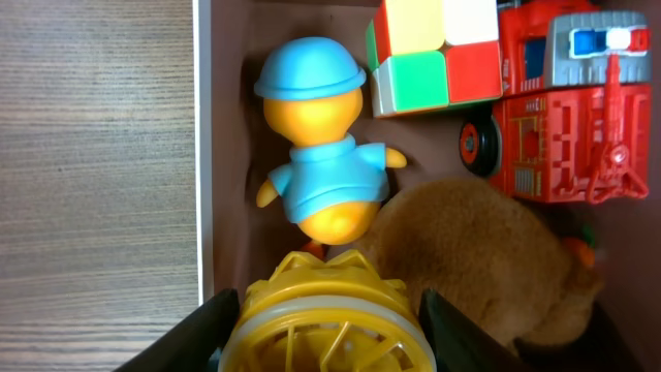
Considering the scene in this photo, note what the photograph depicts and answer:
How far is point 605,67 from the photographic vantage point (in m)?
0.130

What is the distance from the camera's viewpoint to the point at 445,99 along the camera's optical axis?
149 millimetres

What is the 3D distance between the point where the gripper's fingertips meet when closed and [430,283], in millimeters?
61

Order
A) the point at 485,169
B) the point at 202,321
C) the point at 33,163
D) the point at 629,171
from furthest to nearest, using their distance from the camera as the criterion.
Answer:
the point at 33,163
the point at 485,169
the point at 629,171
the point at 202,321

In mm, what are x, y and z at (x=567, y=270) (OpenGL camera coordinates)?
(106, -37, -149)

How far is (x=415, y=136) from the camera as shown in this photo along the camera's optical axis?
0.200 m

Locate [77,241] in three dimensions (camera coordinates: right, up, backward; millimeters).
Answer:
(-153, -33, -200)

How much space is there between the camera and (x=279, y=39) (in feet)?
0.622

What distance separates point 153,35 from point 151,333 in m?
0.180

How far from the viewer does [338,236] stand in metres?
0.162

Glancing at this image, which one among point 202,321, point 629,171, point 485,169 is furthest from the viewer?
point 485,169

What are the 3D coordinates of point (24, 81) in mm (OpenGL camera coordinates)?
(-174, 60, -188)

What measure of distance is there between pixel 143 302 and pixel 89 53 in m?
0.150

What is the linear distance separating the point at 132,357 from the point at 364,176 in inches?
7.42

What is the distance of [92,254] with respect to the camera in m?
0.202

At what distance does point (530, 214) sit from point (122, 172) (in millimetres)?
220

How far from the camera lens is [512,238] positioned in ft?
0.467

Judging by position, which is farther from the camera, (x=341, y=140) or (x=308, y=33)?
(x=308, y=33)

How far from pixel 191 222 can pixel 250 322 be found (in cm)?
14.1

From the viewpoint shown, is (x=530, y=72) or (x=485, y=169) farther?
(x=485, y=169)

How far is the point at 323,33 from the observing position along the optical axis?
0.626ft

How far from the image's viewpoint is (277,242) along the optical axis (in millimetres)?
205

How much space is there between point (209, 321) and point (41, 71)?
0.661ft

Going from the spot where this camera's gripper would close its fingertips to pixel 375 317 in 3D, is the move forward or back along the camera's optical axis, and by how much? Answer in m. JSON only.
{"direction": "back", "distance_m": 0.019}

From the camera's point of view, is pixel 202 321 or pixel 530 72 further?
pixel 530 72

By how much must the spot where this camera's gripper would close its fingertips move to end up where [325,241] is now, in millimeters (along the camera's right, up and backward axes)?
(-2, 7, -71)

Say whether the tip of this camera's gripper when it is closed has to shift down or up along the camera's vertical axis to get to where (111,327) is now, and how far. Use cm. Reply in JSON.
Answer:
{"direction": "down", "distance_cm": 5.4}
